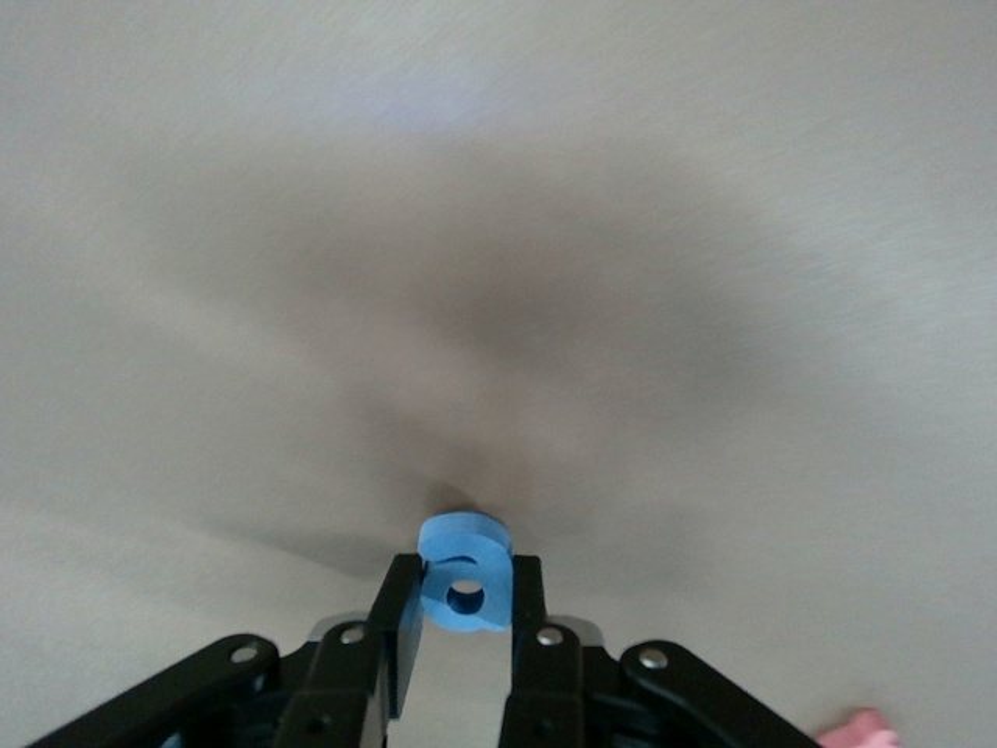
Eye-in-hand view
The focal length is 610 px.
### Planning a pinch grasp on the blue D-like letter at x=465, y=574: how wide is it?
About 0.022 meters.

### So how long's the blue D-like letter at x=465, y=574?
About 0.031 meters.

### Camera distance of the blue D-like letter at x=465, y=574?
About 0.150 meters.

